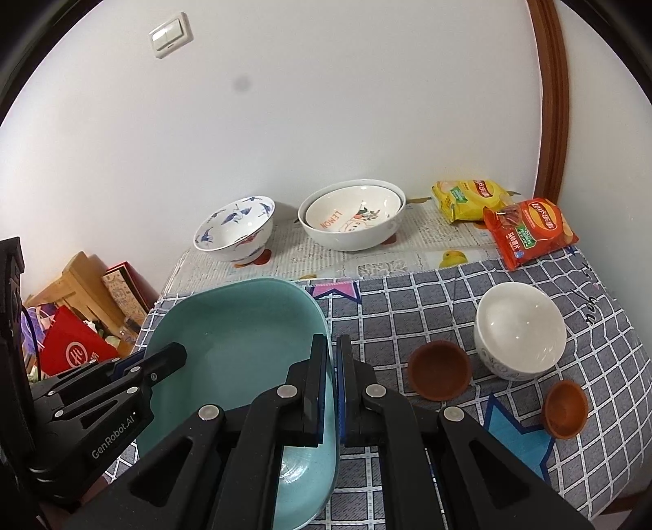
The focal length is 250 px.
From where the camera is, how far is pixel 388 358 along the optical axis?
28.9 centimetres

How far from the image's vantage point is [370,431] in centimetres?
6.5

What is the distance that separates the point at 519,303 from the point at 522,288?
1.9cm

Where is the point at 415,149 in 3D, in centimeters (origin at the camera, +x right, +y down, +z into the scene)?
(17.8, -27.2, 46.1)

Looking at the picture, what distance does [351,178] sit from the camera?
0.510 m

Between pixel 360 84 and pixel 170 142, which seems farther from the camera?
pixel 170 142

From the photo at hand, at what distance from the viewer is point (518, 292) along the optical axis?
0.815 feet

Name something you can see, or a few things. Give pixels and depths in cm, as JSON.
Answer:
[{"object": "white bowl", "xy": [355, 240], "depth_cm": 38.7}, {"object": "lemon bowl", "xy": [352, 210], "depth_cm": 51.0}]

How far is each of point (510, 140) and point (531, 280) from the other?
364 mm

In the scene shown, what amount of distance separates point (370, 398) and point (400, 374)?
8.64 inches

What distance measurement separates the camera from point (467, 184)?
0.434 meters

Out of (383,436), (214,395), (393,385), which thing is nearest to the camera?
(383,436)

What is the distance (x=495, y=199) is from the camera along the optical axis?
408 millimetres

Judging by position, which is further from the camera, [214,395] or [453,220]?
[453,220]

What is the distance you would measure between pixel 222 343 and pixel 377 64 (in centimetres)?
51.1

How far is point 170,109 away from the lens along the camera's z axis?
368mm

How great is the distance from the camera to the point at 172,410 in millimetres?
132

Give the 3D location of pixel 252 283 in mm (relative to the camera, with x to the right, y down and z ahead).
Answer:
(-49, 3, 152)
